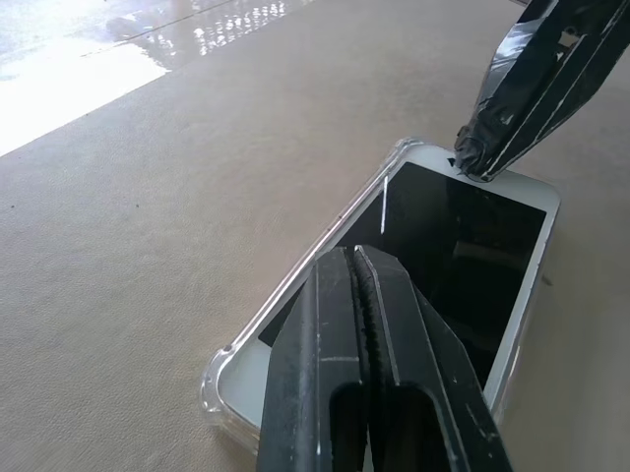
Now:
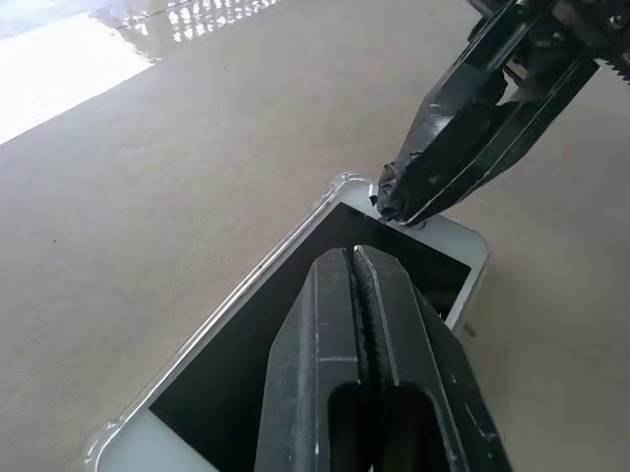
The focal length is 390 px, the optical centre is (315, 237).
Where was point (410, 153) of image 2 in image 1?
moved
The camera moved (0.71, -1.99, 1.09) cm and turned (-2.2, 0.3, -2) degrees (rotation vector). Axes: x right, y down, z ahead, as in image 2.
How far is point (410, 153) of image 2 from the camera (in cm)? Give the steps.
Same point in image 1: it moved, so can't triangulate
Depth ≈ 11.6 cm
